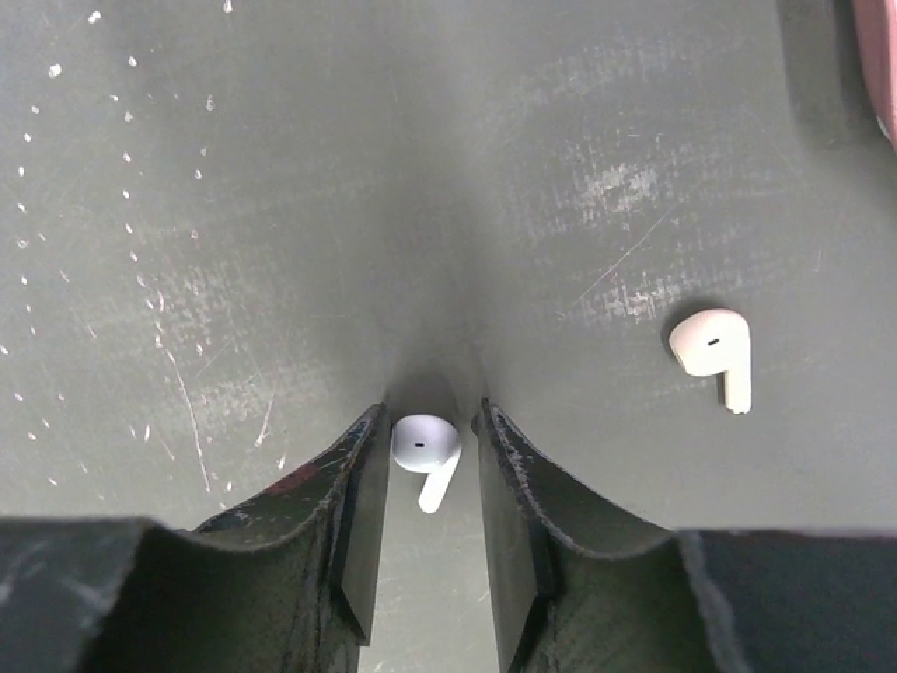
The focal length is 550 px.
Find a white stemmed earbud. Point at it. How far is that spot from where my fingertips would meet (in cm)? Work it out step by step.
Where the fingertips would meet: pixel (434, 415), depth ≈ 14.9 cm
White stemmed earbud: pixel (426, 450), depth ≈ 14.7 cm
Forward = object depth − fingertip depth = 14.7 − 14.9 = -0.2 cm
Right of the fingertips ≈ -0.2 cm
Down from the fingertips ≈ 0.9 cm
Straight-line distance = √(forward² + right² + down²) = √((-0.2)² + (-0.2)² + 0.9²) = 0.9 cm
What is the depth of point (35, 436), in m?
0.159
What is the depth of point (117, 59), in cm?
12.4
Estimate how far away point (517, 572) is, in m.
0.078
